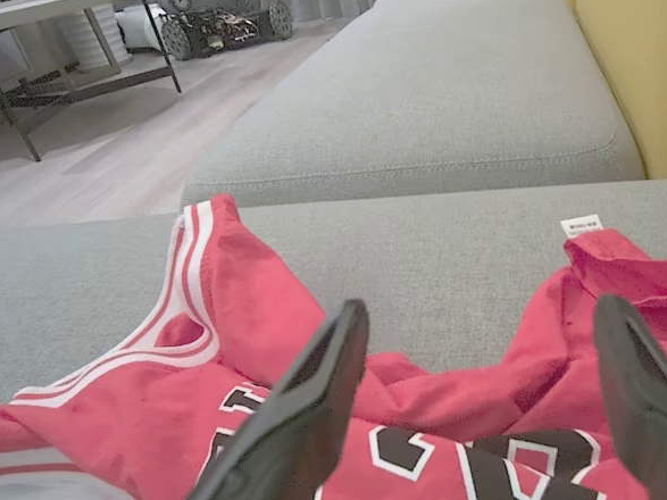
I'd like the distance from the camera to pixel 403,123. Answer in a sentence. The depth of pixel 403,123 is 26.7 in.
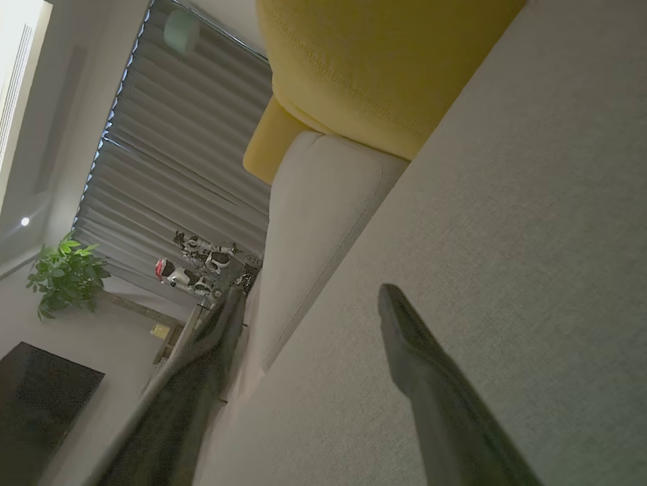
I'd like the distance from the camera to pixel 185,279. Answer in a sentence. The depth of pixel 185,279 is 147.0 in.
